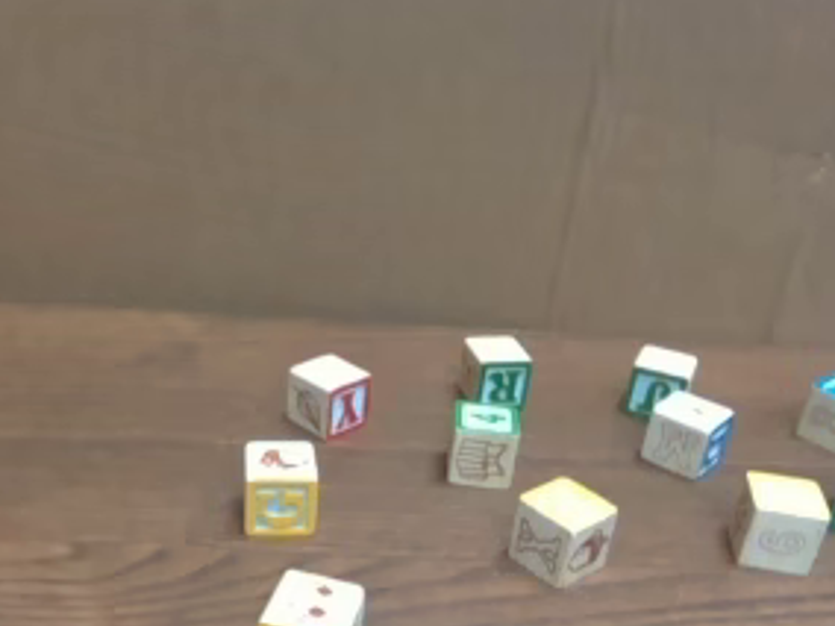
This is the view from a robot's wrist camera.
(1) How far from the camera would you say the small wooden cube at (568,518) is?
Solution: 0.383 m
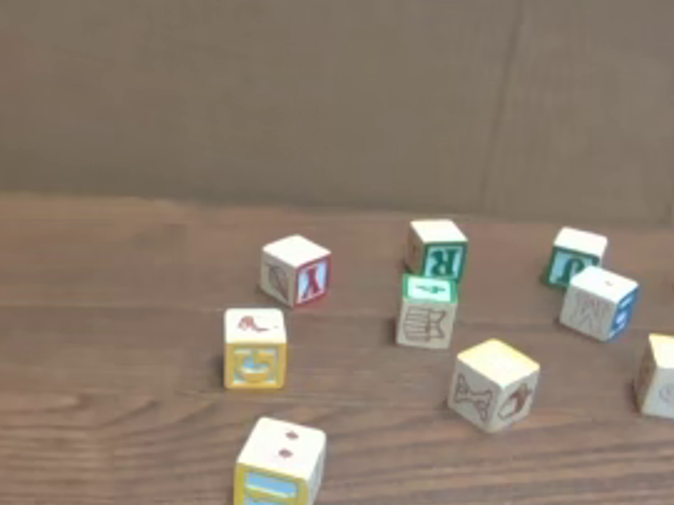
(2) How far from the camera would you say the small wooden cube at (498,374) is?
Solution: 0.383 m
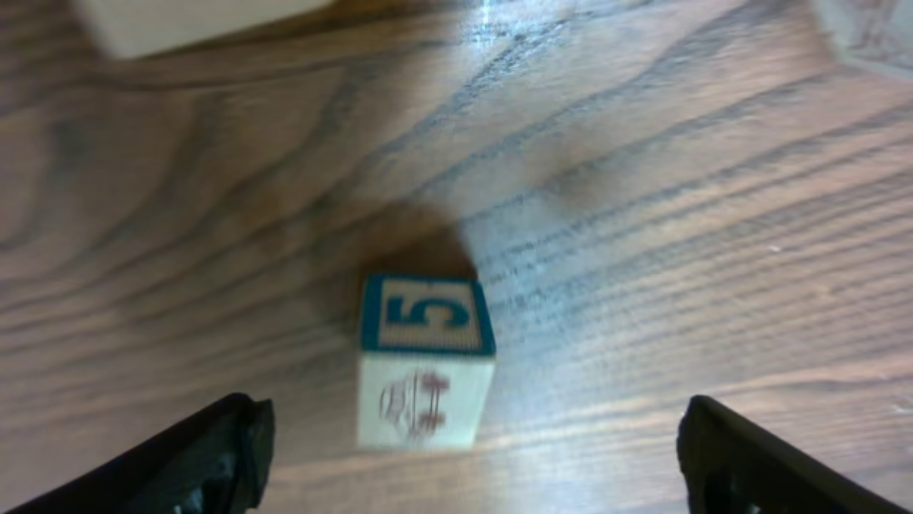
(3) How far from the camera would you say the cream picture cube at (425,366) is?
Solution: 0.097 m
